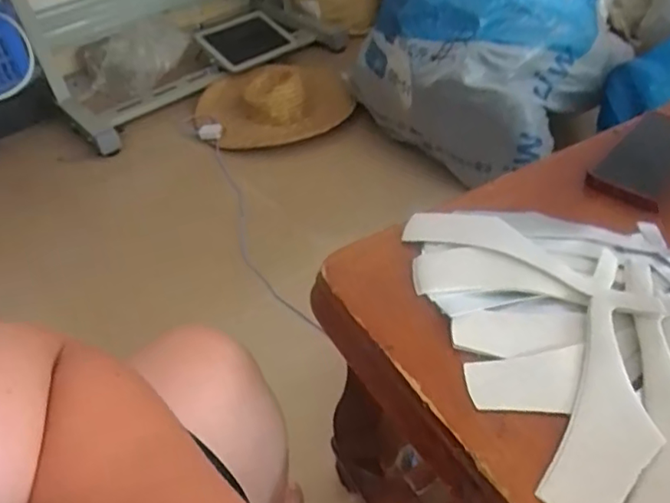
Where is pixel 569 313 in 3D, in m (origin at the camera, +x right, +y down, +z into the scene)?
(0.188, 0.050, 0.454)

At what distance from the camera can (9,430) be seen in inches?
9.24

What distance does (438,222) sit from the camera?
53.7cm

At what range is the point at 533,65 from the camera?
1.094m

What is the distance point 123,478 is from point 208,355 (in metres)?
0.235

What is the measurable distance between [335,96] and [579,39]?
1.895ft

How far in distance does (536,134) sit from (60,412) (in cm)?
102.8

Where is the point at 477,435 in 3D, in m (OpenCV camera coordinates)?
(0.098, 0.126, 0.392)

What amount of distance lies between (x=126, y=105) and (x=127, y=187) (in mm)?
235

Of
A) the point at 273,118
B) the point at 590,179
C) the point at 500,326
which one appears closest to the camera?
the point at 500,326

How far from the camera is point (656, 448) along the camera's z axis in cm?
36.9

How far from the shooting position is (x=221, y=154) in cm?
141.4

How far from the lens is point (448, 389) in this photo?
0.416m

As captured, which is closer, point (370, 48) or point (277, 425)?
point (277, 425)

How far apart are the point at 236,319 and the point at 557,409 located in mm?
663

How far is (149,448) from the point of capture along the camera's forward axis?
0.843ft

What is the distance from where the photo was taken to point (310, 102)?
1.441m

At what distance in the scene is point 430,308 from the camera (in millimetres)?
473

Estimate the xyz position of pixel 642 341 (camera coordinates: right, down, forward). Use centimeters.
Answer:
(23.2, 6.8, 42.9)

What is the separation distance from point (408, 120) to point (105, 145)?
2.371 ft

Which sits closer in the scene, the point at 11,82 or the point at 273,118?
the point at 11,82

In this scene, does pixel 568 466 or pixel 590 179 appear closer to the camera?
pixel 568 466

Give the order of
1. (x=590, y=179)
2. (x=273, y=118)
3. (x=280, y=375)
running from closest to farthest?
1. (x=590, y=179)
2. (x=280, y=375)
3. (x=273, y=118)
